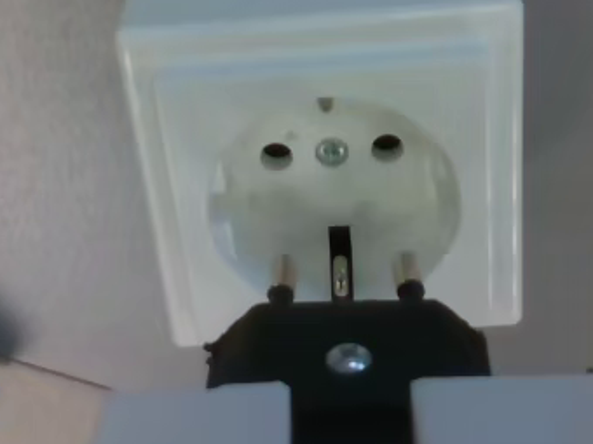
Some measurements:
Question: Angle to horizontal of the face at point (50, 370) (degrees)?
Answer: 0

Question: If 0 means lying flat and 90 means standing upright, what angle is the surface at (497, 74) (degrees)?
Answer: 11

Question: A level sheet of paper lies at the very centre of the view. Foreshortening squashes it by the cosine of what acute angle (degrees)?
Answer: 35

